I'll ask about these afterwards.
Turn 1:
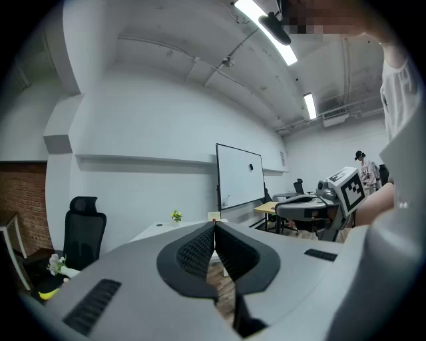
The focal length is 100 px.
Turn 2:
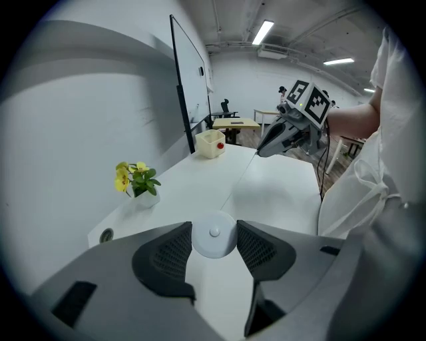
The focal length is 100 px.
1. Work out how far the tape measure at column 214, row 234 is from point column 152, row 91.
1.04 m
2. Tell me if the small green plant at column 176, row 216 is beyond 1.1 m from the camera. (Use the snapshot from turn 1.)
no
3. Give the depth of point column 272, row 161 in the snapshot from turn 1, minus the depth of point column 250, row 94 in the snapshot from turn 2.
-0.47 m
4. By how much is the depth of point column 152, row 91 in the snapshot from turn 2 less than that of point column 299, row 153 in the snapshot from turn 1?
2.76 m
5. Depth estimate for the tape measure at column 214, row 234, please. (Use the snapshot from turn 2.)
0.09 m
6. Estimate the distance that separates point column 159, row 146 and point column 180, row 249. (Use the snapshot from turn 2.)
0.91 m
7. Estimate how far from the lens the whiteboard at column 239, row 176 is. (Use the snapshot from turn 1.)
1.53 m
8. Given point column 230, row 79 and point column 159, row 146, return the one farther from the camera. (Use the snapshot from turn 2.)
point column 230, row 79
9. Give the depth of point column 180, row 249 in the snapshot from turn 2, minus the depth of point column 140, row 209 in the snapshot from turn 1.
-0.91 m
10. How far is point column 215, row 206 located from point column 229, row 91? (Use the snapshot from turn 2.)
4.57 m
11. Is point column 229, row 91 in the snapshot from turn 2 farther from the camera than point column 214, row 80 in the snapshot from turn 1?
yes
